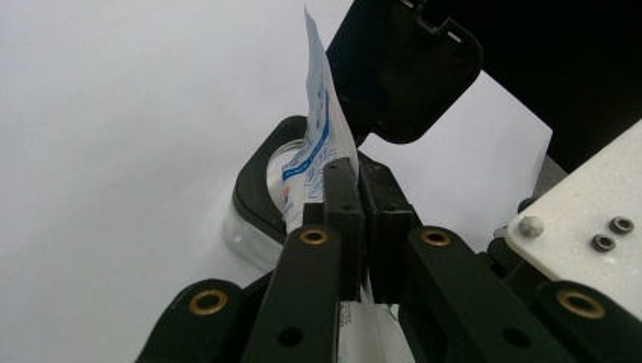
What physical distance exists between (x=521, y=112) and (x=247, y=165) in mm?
423

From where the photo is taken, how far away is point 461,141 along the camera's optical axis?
0.372m

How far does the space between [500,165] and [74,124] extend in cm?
41.0

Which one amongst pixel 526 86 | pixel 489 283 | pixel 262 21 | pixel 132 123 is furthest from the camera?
pixel 526 86

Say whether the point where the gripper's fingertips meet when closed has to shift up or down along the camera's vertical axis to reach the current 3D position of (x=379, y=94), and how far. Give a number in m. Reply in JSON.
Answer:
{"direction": "up", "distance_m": 0.052}

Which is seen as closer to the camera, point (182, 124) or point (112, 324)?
point (112, 324)

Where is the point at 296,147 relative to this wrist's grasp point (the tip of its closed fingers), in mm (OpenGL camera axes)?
(-24, 22, -79)

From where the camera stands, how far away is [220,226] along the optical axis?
23.5 centimetres

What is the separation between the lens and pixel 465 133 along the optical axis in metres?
0.381

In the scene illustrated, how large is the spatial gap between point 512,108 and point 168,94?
42.2cm

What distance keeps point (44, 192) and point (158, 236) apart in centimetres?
7.3

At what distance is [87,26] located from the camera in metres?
0.269

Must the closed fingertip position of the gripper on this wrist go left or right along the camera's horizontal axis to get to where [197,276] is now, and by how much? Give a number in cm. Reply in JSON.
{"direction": "left", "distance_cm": 9.1}

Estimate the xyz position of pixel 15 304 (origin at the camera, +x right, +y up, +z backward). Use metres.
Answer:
(-0.165, -0.067, -0.177)

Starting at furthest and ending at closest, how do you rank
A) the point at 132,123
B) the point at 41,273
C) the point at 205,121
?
the point at 205,121
the point at 132,123
the point at 41,273

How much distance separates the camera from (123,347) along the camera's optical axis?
0.185m

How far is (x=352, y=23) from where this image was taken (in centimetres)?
17.0

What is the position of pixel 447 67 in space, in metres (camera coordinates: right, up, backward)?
(0.064, 0.058, -0.165)

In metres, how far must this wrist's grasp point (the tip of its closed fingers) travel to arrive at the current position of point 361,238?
0.031

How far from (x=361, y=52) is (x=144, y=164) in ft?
0.556

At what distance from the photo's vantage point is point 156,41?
11.27 inches

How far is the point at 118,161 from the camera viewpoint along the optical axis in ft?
0.754

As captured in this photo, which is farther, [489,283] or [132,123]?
[132,123]

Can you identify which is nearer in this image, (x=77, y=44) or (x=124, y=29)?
(x=77, y=44)

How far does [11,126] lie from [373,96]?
23.6 centimetres

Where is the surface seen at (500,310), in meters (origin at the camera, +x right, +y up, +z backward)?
(0.030, -0.021, -0.054)

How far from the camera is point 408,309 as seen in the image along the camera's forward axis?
0.079 m
